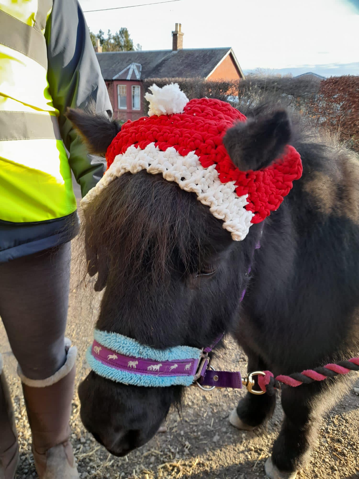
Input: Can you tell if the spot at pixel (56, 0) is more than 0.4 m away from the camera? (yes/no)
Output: yes
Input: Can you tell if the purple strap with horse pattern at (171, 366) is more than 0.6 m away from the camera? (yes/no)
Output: no
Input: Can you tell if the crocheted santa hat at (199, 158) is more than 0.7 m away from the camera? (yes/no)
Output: no
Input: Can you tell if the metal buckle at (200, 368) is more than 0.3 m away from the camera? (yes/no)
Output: yes
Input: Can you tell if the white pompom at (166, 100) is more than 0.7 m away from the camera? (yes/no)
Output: no
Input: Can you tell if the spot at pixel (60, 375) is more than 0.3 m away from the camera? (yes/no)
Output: yes
